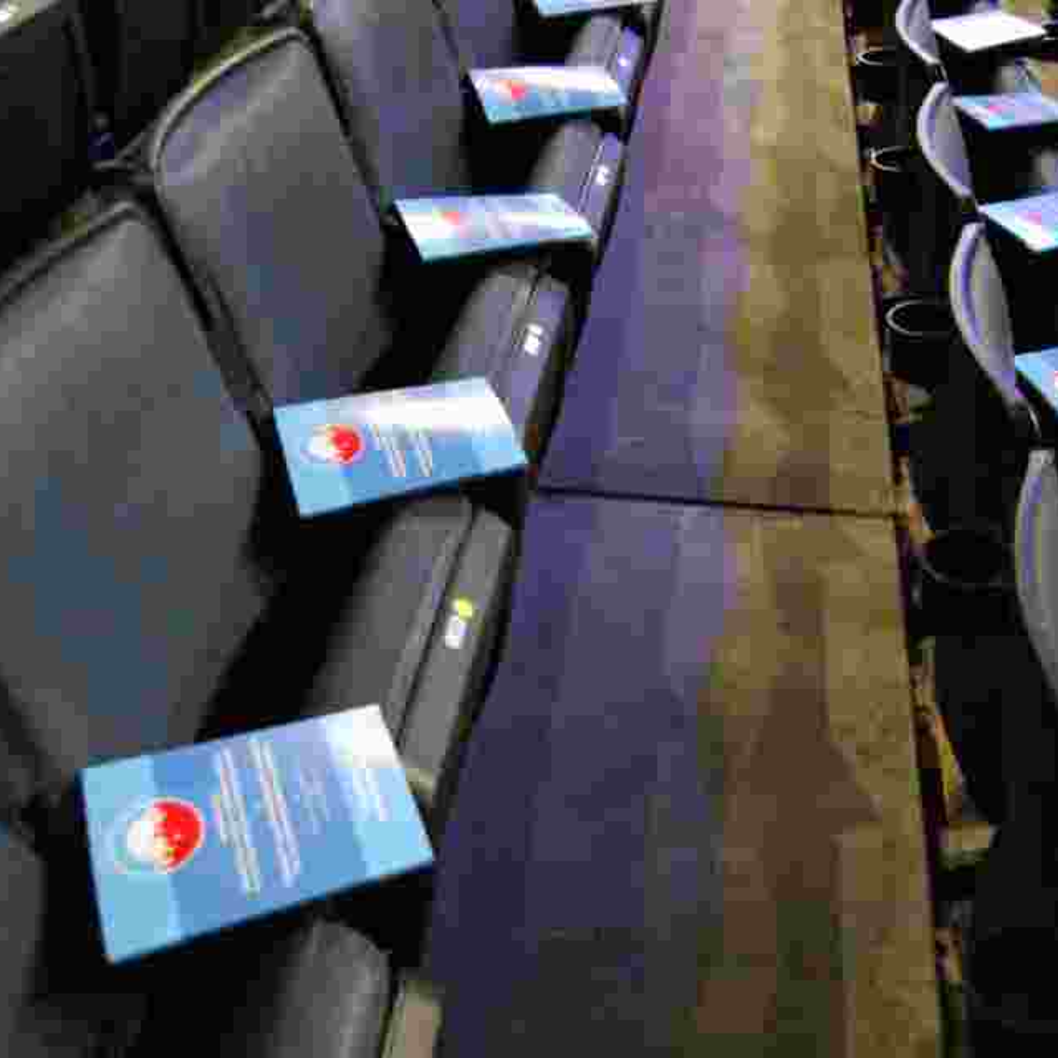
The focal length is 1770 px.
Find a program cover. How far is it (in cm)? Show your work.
Position in the image: (394, 442)
Endpoints: (287, 459), (514, 426)
Apparent size = sqrt((514 - 287)**2 + (459 - 426)**2) = 229 px
Actual size ~ 19.9 cm
Depth = focal length * actual size / apparent size = 1770 * 19.9 / 229 = 153.8 cm
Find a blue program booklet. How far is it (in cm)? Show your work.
Position in the image: (245, 828)
Endpoints: (93, 868), (404, 783)
Apparent size = sqrt((404 - 93)**2 + (868 - 783)**2) = 322 px
Actual size ~ 22.0 cm
Depth = focal length * actual size / apparent size = 1770 * 22.0 / 322 = 120.9 cm
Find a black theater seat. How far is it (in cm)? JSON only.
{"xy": [151, 538], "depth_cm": 135.2}
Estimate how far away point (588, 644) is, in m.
1.992
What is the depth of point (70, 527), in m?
1.271
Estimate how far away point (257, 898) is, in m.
1.165
